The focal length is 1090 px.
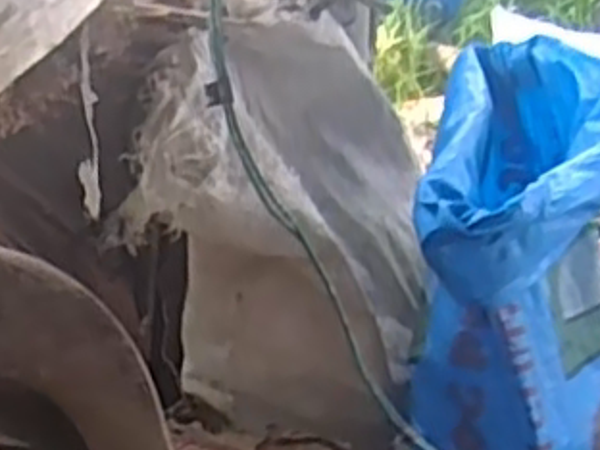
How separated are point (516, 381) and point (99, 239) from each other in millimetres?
476

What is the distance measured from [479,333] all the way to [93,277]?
0.529 metres

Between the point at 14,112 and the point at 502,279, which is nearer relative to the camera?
the point at 14,112

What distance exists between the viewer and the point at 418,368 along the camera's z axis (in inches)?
42.49

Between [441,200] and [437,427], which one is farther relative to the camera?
[437,427]

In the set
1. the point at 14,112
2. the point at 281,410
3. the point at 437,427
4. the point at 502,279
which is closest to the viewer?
the point at 14,112

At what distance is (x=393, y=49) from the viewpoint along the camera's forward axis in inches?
107.96

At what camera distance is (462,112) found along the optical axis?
1198 millimetres

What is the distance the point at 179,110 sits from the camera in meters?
1.128

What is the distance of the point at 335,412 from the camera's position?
1.216 metres

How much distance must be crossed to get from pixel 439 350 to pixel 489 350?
0.058 meters

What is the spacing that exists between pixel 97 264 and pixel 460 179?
1.604ft

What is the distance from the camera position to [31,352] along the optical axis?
61.2 cm

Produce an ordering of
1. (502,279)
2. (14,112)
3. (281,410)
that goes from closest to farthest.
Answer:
1. (14,112)
2. (502,279)
3. (281,410)

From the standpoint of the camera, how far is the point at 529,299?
3.420 feet

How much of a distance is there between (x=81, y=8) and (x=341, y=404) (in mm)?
574

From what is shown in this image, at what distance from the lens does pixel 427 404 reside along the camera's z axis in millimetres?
1080

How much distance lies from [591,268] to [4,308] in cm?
72.6

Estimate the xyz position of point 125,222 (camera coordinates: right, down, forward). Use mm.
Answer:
(-179, -3, 1112)

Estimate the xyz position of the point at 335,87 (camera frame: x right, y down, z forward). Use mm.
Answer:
(40, -158, 1286)

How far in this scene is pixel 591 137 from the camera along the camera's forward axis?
1125 millimetres

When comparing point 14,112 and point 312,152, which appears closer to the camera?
point 14,112

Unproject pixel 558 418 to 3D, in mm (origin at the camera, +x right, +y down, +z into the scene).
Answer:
(246, 185, 1039)
